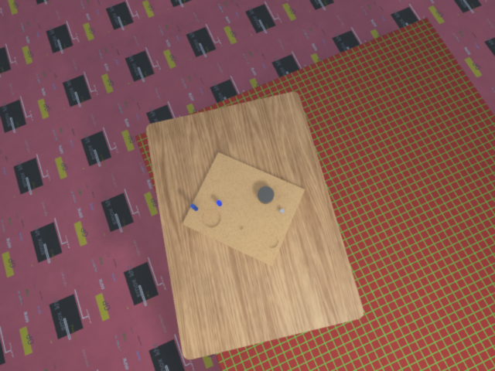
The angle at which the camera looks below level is 76°.
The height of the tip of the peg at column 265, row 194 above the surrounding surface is 1.9cm.
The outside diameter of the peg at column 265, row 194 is 3.5cm.
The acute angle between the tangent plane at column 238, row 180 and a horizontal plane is 0°.
